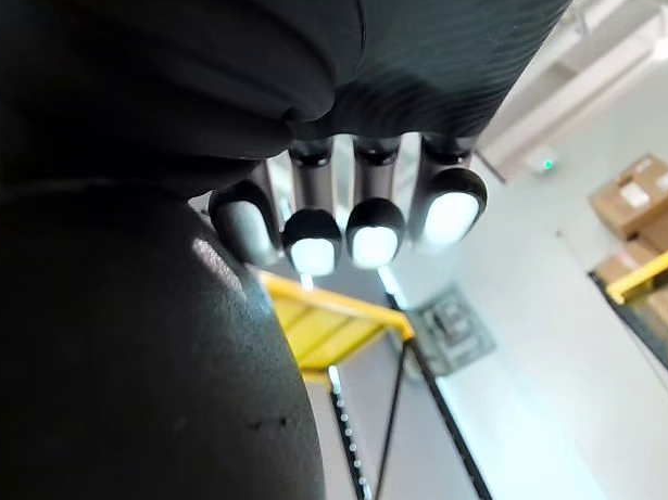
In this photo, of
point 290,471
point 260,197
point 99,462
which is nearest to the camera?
point 99,462

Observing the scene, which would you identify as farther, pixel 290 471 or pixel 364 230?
pixel 364 230

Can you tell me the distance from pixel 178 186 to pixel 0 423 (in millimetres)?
49

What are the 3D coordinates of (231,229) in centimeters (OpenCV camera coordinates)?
(-3.0, -0.6, 9.7)

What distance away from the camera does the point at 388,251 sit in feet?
0.400

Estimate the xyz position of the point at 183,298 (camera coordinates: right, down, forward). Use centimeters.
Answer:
(-2.9, 0.9, 6.1)

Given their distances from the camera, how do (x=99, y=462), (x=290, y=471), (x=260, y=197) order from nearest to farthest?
(x=99, y=462), (x=290, y=471), (x=260, y=197)

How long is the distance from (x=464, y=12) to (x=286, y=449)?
0.311ft

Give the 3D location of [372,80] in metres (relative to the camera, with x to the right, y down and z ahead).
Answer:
(0.008, -0.036, 0.072)

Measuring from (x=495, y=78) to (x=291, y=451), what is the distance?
0.320 feet

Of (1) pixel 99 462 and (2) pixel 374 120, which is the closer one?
(1) pixel 99 462

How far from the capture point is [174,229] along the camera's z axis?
2.67 inches

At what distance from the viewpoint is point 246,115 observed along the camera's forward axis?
62 mm

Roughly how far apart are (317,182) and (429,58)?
63 mm

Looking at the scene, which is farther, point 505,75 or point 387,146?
point 387,146

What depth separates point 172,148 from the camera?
0.060m

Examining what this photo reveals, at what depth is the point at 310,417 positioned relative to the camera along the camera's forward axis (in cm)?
8.7

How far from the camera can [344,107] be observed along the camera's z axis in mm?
81

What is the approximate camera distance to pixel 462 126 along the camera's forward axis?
0.091 metres

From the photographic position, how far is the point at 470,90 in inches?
3.12

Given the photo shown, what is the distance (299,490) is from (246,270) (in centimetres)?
5.6

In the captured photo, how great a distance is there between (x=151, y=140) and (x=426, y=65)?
5.6 centimetres

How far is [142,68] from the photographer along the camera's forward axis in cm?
4.7
